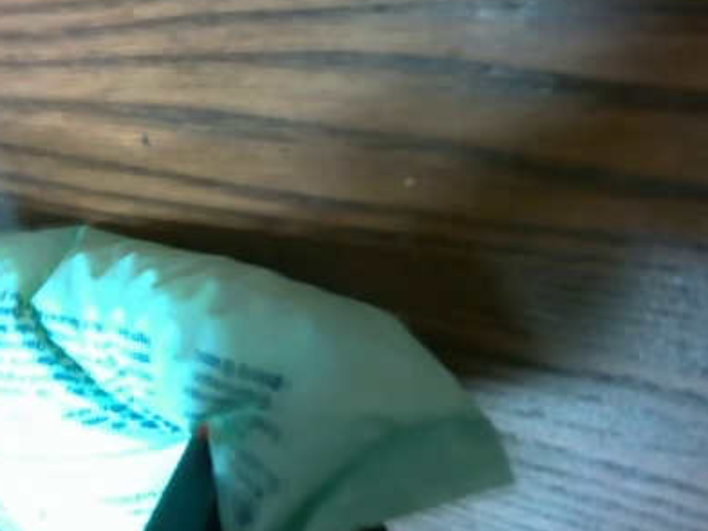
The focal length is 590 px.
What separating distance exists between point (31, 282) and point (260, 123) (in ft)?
0.17

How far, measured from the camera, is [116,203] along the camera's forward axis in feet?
0.32

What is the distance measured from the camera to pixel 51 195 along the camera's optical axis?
0.10m

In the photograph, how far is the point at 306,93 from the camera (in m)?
0.07

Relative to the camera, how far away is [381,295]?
0.287 feet

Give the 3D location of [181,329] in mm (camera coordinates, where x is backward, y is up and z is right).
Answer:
(-84, -9, -25)

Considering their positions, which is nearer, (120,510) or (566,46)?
(566,46)

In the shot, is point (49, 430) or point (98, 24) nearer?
point (98, 24)

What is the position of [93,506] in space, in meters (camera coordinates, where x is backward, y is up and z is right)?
(-0.110, -0.047, -0.051)

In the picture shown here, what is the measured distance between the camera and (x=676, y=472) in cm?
8.7

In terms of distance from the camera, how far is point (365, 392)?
2.99 inches

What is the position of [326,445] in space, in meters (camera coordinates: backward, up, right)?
(-0.073, -0.022, -0.004)

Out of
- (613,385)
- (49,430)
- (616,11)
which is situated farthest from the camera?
(49,430)

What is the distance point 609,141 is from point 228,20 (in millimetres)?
47

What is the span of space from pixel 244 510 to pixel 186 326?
0.03 meters

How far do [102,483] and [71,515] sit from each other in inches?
0.60

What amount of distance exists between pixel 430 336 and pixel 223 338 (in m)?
0.03

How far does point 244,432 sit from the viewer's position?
0.07 m

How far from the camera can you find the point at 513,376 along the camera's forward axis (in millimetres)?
87

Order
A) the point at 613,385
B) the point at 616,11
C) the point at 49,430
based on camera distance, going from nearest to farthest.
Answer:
the point at 616,11 → the point at 613,385 → the point at 49,430

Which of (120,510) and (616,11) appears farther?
(120,510)

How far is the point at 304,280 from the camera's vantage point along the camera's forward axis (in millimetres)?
91

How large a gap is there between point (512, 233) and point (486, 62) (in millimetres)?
21
